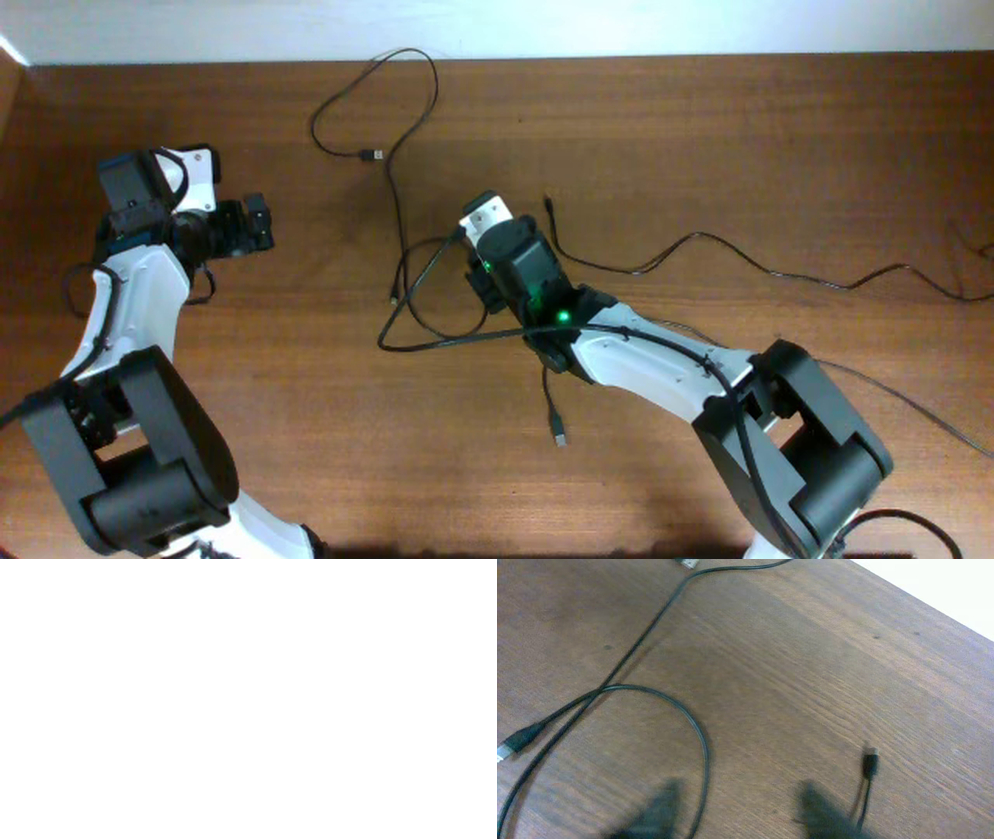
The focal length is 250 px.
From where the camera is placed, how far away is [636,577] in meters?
0.26

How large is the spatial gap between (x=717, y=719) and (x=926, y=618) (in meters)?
0.31

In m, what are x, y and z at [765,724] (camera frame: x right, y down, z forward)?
(0.019, 0.021, 0.210)

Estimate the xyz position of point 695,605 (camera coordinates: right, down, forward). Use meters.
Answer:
(-0.049, -0.095, 0.255)

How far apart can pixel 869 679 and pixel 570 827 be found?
274mm

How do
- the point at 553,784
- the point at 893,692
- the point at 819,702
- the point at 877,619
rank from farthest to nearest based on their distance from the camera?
the point at 877,619 > the point at 893,692 > the point at 819,702 > the point at 553,784

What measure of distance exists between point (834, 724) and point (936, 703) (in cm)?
12.6

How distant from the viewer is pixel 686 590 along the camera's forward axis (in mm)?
263

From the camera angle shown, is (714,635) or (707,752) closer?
(707,752)

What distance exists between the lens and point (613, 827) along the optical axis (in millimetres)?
157

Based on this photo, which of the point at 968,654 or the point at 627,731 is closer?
the point at 627,731

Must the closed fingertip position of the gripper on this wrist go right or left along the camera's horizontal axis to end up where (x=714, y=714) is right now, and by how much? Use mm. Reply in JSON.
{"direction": "left", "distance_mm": 23}

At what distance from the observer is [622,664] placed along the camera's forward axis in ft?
0.69

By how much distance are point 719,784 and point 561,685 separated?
5.59 inches

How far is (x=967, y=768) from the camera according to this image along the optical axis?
228mm

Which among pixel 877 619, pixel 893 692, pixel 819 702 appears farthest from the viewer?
pixel 877 619

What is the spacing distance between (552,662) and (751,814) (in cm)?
19.4

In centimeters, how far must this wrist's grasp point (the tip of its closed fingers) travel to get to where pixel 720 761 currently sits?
9.6

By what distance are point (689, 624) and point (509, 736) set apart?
161mm

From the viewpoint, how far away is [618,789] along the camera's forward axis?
0.550 feet

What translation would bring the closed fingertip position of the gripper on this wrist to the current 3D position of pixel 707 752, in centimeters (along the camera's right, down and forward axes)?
(-2.7, 0.6, 9.5)

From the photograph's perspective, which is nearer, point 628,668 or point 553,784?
point 553,784

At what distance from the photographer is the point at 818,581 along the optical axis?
0.31 m

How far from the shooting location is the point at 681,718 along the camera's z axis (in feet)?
0.65

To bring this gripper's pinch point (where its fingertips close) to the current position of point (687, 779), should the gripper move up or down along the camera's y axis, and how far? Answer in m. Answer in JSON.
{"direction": "down", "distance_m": 0.022}

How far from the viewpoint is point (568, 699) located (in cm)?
18.8

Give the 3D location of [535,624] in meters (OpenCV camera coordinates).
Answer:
(-0.176, -0.063, 0.211)
